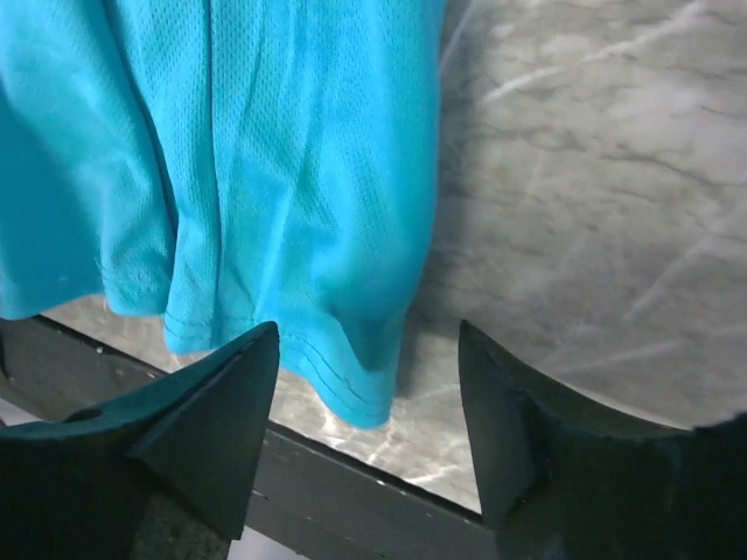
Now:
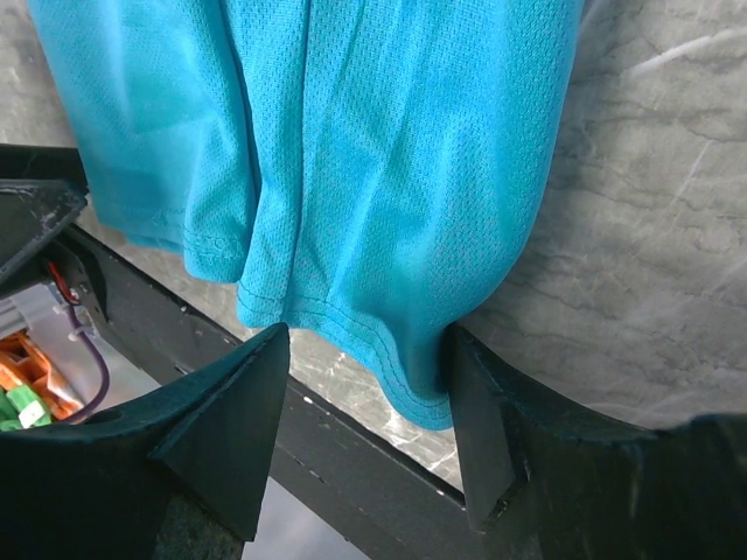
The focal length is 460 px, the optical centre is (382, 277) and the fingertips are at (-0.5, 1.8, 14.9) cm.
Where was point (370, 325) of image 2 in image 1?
[298, 334]
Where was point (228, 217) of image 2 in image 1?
[148, 251]
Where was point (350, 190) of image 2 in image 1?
[265, 214]
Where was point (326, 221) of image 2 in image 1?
[245, 244]
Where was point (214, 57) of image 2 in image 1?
[118, 101]
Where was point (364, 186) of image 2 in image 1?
[277, 209]
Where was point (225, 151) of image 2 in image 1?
[139, 187]
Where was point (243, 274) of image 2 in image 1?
[168, 304]
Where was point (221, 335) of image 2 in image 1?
[144, 370]
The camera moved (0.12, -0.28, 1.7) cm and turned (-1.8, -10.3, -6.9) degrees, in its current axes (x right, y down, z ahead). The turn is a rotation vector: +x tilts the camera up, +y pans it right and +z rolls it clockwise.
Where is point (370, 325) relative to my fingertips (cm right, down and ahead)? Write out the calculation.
Match in image 1: (298, 334)
Lens distortion: small
Without the rotation = (298, 334) rotated by (1.8, 10.3, 6.9) degrees = (376, 313)
Disparity in y = 313 - 325 = -12 px
Pixels from centre = 313 - 277 = 36 px
Depth = (focal length × move down - pixels from centre × move ahead) / disparity = (460 × (-0.28) - 36 × 1.7) / (-12) = (-128.8 - 61.2) / (-12) = -190 / (-12) = 15.8 cm
Right of the camera = (x - centre x) × depth / focal length = (370 - 382) × 15.8 / 460 = -0.4 cm
Down from the camera = (y - centre y) × depth / focal length = (325 - 277) × 15.8 / 460 = 1.6 cm
From the fingertips = (right, down, depth) - fingertips = (-0.4, 1.6, 15.8) - (-0.5, 1.8, 14.9) = (0.1, -0.2, 0.9) cm
Between the fingers? maybe
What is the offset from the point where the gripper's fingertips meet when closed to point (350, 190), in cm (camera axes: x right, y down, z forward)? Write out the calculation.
Match in image 1: (265, 214)
Lens distortion: small
Without the rotation = (265, 214) rotated by (1.8, 10.3, 6.9) degrees = (359, 193)
Disparity in x = 359 - 350 = 9 px, too small to triangulate
Estimated depth ≈ 13.5 cm
Right of the camera = (x - centre x) × depth / focal length = (350 - 382) × 13.5 / 460 = -0.9 cm
Down from the camera = (y - centre y) × depth / focal length = (190 - 277) × 13.5 / 460 = -2.6 cm
From the fingertips = (right, down, depth) - fingertips = (-0.9, -2.6, 13.5) - (-0.5, 1.8, 14.9) = (-0.4, -4.4, -1.4) cm
Between the fingers? no
